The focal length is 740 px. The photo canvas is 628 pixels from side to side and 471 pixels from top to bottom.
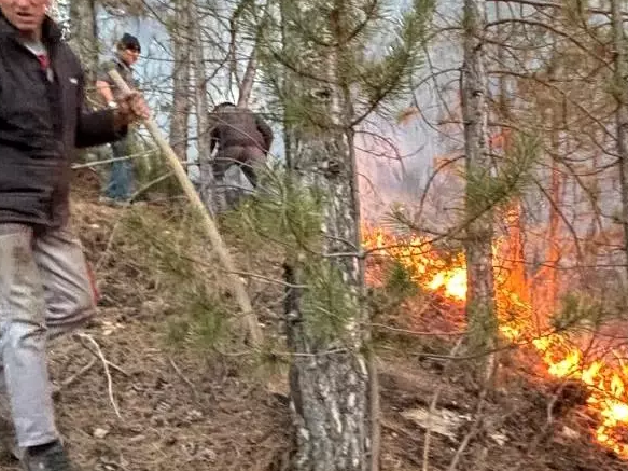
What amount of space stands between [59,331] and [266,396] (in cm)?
114

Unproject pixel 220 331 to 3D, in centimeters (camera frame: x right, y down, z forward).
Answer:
(-28, 29, 240)

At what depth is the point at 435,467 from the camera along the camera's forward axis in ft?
13.3

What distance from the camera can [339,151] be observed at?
8.72 feet

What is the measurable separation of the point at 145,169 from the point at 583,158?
8.30 ft

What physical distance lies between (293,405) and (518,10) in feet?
16.5

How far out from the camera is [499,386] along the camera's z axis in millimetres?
5531

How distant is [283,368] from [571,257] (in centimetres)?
344

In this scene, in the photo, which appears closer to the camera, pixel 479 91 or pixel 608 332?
pixel 608 332

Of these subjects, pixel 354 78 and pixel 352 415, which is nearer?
pixel 354 78

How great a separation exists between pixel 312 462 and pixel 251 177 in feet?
3.85

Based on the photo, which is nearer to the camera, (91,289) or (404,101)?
(404,101)

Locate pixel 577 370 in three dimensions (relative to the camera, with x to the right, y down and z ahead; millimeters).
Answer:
(1290, 657, 3548)

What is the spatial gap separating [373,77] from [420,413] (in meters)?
3.19

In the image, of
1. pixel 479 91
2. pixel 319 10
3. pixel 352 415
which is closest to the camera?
pixel 319 10

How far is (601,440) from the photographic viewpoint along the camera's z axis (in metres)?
5.27

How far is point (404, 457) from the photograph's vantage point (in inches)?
156

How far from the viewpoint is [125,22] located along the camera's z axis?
9025 mm

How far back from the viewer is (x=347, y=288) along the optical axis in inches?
83.5

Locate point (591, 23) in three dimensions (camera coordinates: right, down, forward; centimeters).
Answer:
(148, -113, 373)

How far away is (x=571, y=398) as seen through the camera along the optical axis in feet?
17.7

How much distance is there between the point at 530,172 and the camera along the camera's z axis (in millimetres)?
1999

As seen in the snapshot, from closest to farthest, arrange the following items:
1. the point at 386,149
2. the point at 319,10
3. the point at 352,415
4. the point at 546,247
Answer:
the point at 319,10 → the point at 352,415 → the point at 386,149 → the point at 546,247
